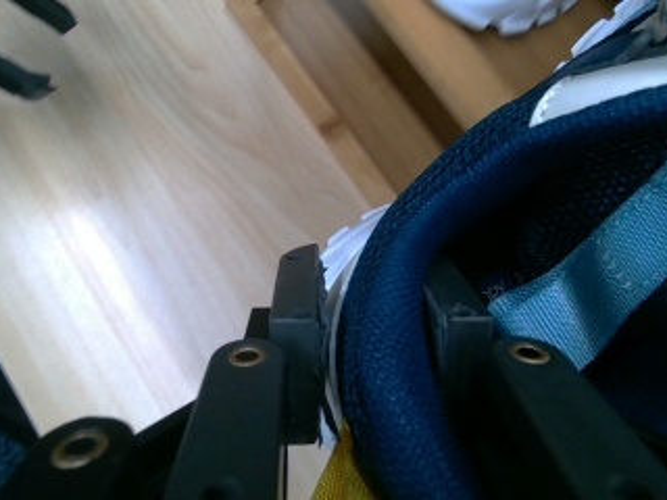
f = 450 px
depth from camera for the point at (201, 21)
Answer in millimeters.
Approximately 391 mm.
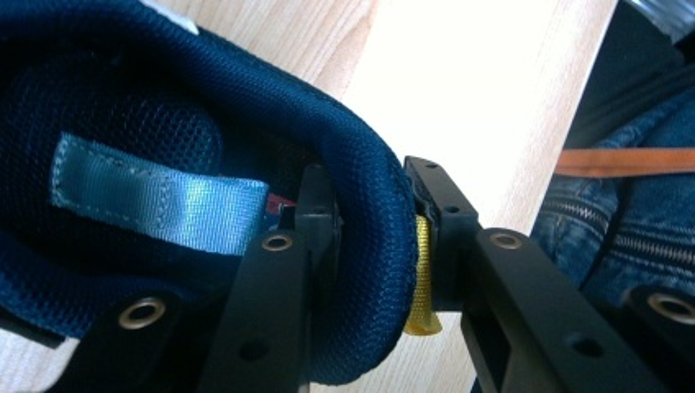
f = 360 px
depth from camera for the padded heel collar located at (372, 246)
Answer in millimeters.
Approximately 79 mm.
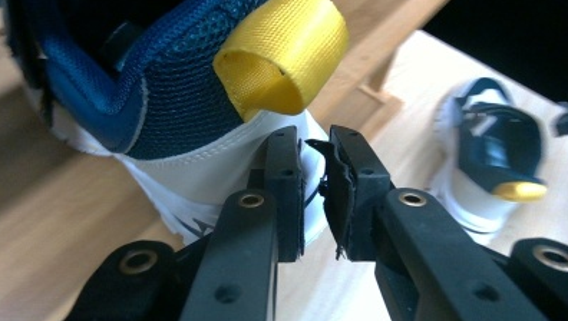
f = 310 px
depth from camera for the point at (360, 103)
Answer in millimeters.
Approximately 424 mm.
